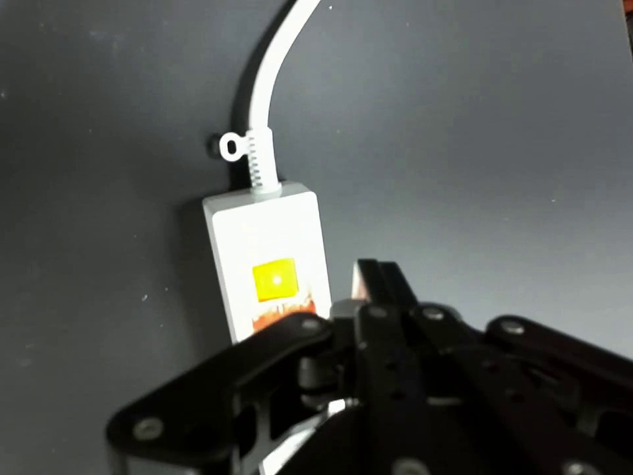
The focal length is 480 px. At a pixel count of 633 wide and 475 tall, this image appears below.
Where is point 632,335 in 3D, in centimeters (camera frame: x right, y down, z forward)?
(23.7, 7.4, 37.7)

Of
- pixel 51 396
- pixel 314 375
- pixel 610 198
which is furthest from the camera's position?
pixel 610 198

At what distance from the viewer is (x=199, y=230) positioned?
24.3 centimetres

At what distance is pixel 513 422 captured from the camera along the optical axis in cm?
8.3

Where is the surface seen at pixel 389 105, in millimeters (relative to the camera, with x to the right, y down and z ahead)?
(39, -71, 261)

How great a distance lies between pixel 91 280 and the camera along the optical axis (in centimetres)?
23.1

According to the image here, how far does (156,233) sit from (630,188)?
0.310 meters

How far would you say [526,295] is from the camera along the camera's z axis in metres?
0.329

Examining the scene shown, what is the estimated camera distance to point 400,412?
8.3 centimetres

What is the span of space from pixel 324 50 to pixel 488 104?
104mm

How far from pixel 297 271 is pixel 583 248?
218 millimetres

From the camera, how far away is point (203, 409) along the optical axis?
89mm

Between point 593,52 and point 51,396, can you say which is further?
point 593,52

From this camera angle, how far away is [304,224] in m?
0.224

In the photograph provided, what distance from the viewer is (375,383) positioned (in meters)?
0.092

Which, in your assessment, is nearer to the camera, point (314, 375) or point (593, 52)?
point (314, 375)

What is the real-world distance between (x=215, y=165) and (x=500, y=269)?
0.193 meters

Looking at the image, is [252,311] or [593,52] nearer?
[252,311]

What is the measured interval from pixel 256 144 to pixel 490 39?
14.8 centimetres

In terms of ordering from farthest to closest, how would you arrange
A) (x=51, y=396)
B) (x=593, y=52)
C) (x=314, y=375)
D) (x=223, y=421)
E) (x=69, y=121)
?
(x=593, y=52) > (x=51, y=396) > (x=69, y=121) > (x=314, y=375) > (x=223, y=421)

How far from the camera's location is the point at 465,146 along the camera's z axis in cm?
28.4

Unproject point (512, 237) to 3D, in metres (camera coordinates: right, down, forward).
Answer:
(0.124, 0.000, 0.313)

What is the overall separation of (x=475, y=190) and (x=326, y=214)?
0.095 meters
